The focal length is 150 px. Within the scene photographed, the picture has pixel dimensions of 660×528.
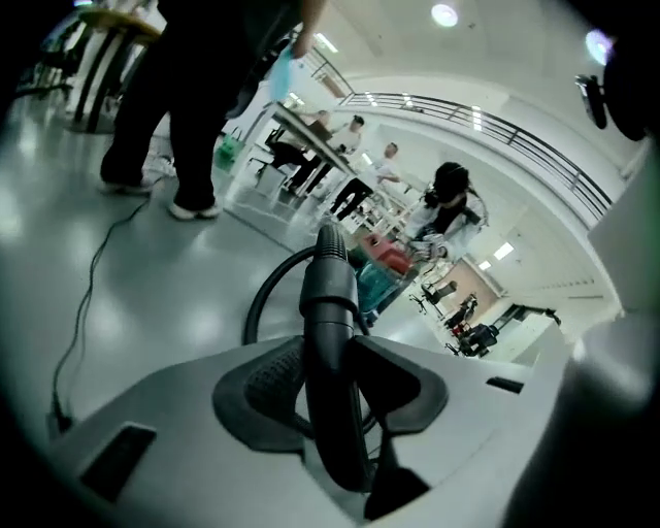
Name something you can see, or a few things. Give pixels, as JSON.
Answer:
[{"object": "hose", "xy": [332, 310]}]

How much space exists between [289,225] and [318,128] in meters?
1.284

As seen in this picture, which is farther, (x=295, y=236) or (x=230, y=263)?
(x=295, y=236)

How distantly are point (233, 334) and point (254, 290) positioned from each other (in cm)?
20.9

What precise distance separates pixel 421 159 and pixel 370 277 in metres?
4.081

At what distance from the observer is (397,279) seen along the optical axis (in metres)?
0.698

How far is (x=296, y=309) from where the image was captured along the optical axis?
2.196 ft

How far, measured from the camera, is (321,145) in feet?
4.545

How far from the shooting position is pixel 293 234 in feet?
4.160

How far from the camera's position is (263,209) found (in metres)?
1.223

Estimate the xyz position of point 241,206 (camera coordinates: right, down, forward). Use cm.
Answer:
(-62.2, -39.5, 101.2)

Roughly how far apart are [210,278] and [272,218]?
2.814 feet

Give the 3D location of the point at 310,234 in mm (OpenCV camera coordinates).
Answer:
(-175, -273, 1560)

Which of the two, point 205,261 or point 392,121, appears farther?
point 392,121

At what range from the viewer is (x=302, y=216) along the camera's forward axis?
184.9 centimetres

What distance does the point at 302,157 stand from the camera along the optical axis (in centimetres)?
212.7

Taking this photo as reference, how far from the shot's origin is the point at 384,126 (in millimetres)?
2935

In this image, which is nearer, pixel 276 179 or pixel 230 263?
pixel 230 263
